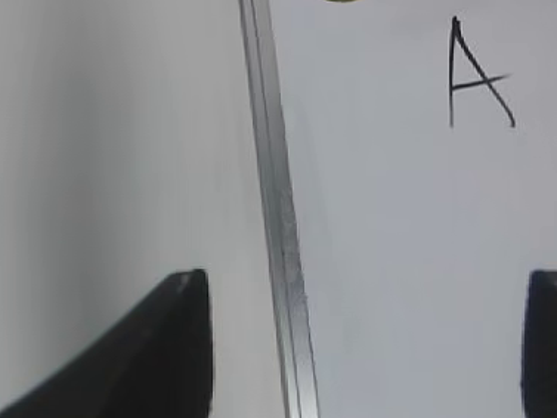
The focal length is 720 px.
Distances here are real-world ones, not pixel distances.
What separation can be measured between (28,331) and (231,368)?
118 millimetres

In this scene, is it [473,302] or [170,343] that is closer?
[170,343]

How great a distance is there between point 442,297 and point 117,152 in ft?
0.722

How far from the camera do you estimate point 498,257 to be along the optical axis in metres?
0.454

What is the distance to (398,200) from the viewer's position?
45.7cm

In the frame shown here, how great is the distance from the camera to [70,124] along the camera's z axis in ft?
1.517

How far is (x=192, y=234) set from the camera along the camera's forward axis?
1.493 feet

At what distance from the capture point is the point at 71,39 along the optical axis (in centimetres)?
47.0

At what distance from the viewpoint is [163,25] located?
0.473m

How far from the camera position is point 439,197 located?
0.458 m

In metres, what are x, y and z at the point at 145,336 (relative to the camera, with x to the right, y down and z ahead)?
(-0.017, 0.016, 0.098)

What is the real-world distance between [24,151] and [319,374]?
0.734 ft

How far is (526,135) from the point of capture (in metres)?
0.464

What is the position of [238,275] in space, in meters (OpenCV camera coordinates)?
(-0.024, 0.040, 0.452)

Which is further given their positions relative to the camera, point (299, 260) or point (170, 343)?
point (299, 260)

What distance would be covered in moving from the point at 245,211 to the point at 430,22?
0.176 meters

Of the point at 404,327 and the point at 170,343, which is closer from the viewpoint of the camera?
the point at 170,343

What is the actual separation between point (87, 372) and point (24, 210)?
38.6 centimetres

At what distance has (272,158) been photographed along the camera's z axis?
0.459 m

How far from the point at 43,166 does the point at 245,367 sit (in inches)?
6.79

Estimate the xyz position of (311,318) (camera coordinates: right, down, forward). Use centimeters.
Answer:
(2.0, 6.5, 44.7)
